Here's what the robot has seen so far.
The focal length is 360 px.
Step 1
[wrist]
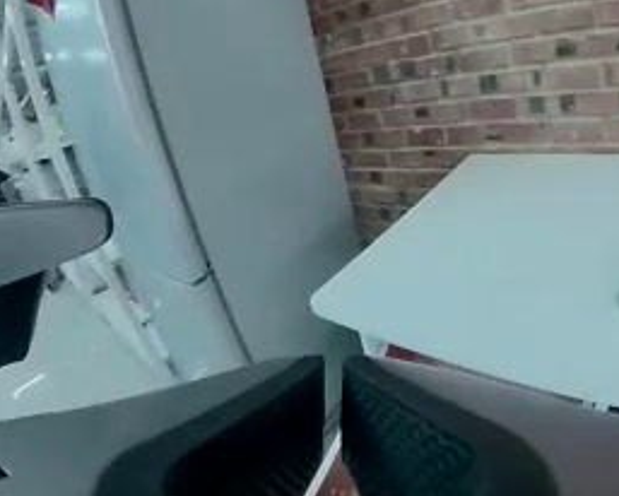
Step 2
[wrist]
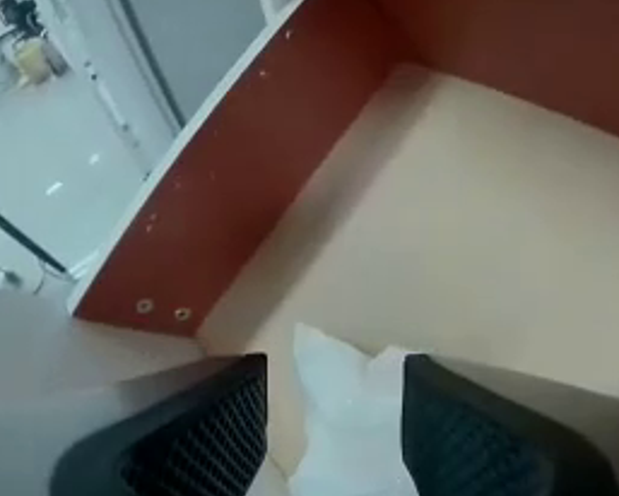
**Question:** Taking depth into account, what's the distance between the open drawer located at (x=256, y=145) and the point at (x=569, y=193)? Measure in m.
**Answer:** 0.173

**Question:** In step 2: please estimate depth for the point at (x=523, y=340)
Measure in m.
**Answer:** 0.165

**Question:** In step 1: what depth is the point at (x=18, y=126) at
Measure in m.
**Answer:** 1.405

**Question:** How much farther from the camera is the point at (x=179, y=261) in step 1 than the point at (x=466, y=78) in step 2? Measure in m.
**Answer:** 0.495

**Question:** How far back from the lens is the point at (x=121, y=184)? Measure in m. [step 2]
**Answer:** 1.240

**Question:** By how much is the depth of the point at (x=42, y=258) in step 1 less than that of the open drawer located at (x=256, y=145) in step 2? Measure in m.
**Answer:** 0.062

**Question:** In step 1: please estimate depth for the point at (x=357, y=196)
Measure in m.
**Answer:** 1.089

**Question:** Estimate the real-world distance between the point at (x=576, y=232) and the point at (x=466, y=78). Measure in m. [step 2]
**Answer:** 0.117

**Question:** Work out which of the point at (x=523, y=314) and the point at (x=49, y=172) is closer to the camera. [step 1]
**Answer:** point at (x=523, y=314)

